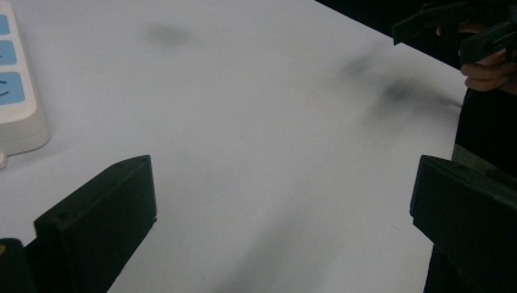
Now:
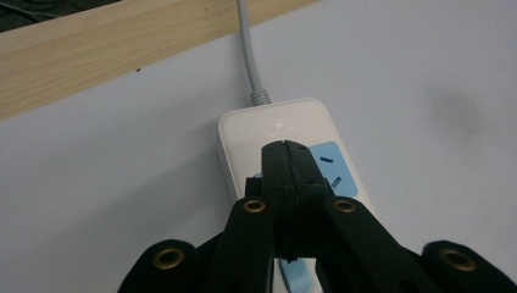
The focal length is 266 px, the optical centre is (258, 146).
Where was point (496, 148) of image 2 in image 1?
[195, 51]
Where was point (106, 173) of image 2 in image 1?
out of view
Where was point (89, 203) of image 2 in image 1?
out of view
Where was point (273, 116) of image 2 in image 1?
out of view
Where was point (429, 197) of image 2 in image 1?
[122, 69]
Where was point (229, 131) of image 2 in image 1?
out of view
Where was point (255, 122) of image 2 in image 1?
out of view
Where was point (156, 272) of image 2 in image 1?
on the gripper
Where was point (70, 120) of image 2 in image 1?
out of view
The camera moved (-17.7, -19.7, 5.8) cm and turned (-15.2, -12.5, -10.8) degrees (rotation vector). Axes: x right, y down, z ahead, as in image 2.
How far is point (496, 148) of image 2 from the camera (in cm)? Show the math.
Match in image 1: (195, 51)
Lens distortion: small
Corrected for the turn = (195, 51) rotated by (15.2, 12.5, 10.8) degrees = (278, -42)
Shift in x = 278 - 496 = -218 px
Pixels from centre = 278 - 258 = 20 px
Depth = (focal length · move right - pixels from centre · move ahead) / shift = (266 · (-17.7) - 20 · 5.8) / (-218) = (-4708.2 - 116) / (-218) = -4824.2 / (-218) = 22.1 cm
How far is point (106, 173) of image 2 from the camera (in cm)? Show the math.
Match in image 1: out of view, so can't triangulate
Depth by eye ≈ 15.6 cm
